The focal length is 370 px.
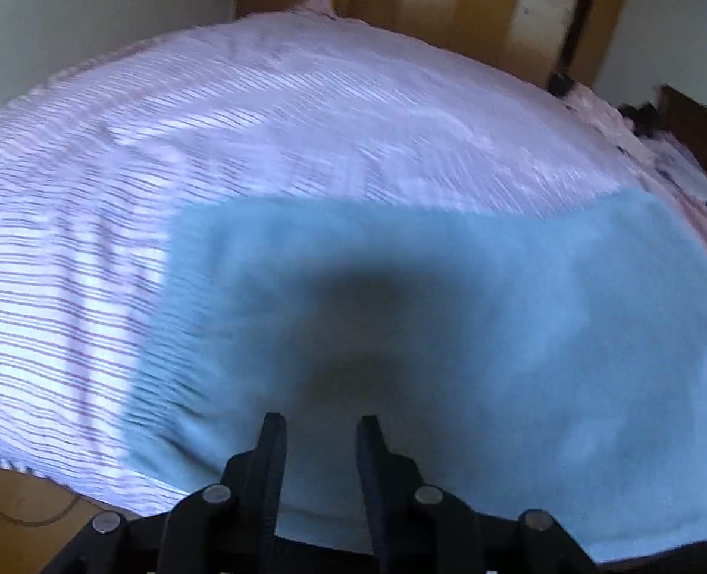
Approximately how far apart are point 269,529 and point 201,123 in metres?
0.319

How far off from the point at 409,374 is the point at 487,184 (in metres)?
0.238

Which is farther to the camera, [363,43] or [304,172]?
[363,43]

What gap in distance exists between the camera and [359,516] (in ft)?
0.390

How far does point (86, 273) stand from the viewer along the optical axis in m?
0.171

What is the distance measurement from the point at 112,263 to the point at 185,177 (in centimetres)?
7.4

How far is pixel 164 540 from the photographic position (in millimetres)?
52

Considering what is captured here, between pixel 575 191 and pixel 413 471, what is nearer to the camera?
pixel 413 471

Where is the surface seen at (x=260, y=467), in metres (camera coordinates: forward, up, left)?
(0.083, -0.046, 0.023)

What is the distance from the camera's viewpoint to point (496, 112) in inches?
21.16

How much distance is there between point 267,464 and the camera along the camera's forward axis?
84mm

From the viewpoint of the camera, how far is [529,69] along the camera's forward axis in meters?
2.179

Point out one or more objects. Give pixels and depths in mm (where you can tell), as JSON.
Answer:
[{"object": "bed", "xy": [274, 122], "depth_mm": 304}, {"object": "light blue pants", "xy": [452, 306]}]

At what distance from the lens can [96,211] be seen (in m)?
0.186

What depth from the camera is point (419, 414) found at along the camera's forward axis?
138mm

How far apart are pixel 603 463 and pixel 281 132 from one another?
326 mm

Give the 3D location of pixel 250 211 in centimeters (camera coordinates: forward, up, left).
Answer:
(19.7, 4.3, 5.7)

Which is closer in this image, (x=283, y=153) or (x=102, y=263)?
(x=102, y=263)
